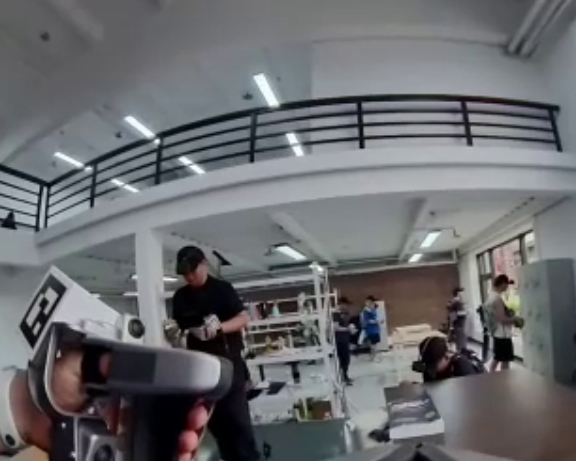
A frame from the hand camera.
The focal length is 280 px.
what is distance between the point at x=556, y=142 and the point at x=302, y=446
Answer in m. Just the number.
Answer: 4.812
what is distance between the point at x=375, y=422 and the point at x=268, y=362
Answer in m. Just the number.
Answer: 1.813
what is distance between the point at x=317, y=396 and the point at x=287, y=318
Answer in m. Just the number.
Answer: 0.967
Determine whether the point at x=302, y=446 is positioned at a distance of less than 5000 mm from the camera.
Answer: yes
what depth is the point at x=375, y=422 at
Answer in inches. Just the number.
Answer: 60.2
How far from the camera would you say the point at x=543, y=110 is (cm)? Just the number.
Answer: 288.1
